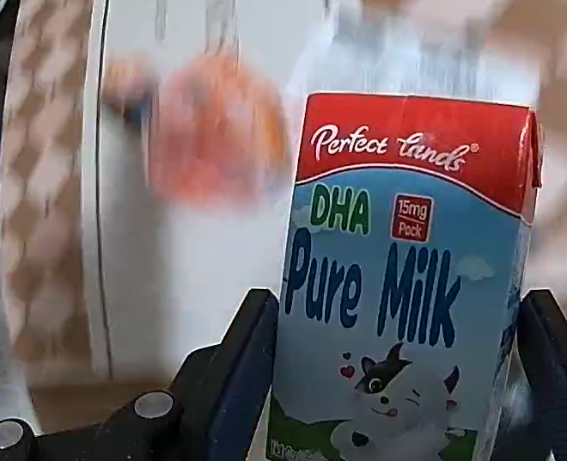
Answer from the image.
Estimate how far from the lens the surface at x=229, y=388 is.
Answer:
about 0.09 m
Estimate how far from the lens the surface at x=143, y=126 is.
Answer:
about 0.31 m
Estimate how far from the lens the surface at x=47, y=12 is.
Answer:
about 0.52 m
Estimate how far from the lens the surface at x=173, y=408 is.
Answer:
about 0.08 m
Estimate how far from the lens the surface at x=29, y=65 is.
Answer:
about 0.52 m
